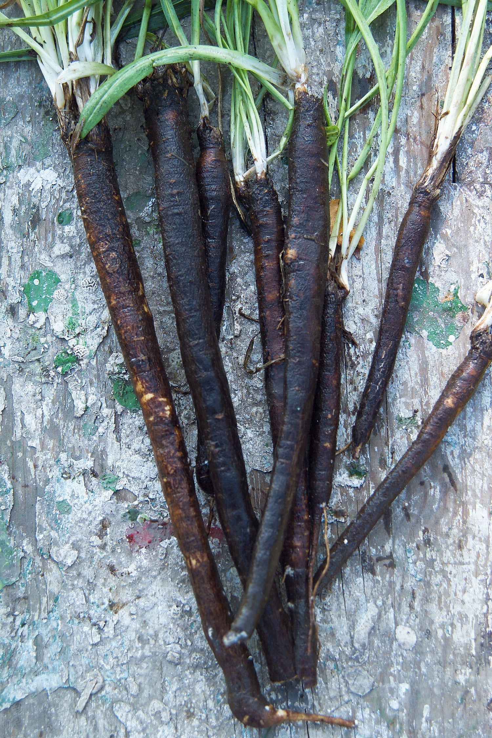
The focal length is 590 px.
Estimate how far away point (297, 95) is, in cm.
27.0
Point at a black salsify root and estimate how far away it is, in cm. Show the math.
Location: (161, 411)
Edge pixels: (68, 110), (258, 725)
Span in the image = √((258 − 68)² + (725 − 110)²) = 644 px
True span ≈ 29.0 cm
Depth = focal length × true span / span in the image = 590 × 29.0 / 644 = 26.6 cm
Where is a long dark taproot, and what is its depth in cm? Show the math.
Location: (206, 341)
Edge pixels: (153, 76), (272, 678)
Span in the image = √((272 − 153)² + (678 − 76)²) = 614 px
True span ≈ 27.2 cm
Depth = focal length × true span / span in the image = 590 × 27.2 / 614 = 26.1 cm
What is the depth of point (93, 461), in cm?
29.2
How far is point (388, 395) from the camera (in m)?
0.291
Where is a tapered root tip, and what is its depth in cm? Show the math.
Location: (315, 718)
Edge pixels: (276, 713), (356, 723)
Span in the image = √((356 − 276)² + (723 − 713)²) = 81 px
True span ≈ 3.4 cm
Depth = focal length × true span / span in the image = 590 × 3.4 / 81 = 24.8 cm
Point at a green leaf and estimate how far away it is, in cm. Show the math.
Location: (161, 60)
Edge pixels: (84, 105), (277, 70)
Span in the image = √((277 − 84)² + (105 − 70)²) = 196 px
True span ≈ 8.6 cm
Depth = focal length × true span / span in the image = 590 × 8.6 / 196 = 25.9 cm
